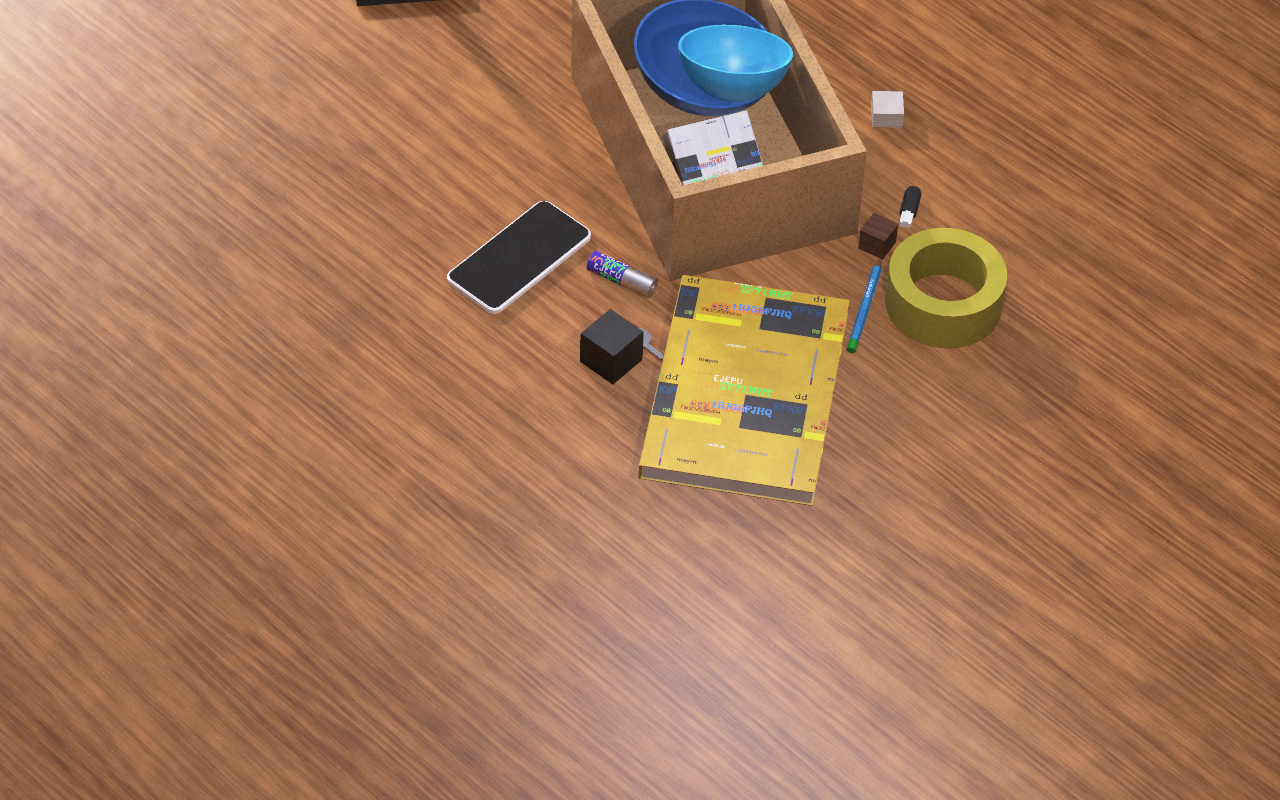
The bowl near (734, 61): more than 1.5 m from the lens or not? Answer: Yes
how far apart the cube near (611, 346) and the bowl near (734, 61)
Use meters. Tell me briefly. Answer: About 0.36 m.
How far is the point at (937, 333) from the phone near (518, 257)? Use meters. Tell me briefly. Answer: Somewhere around 0.42 m.
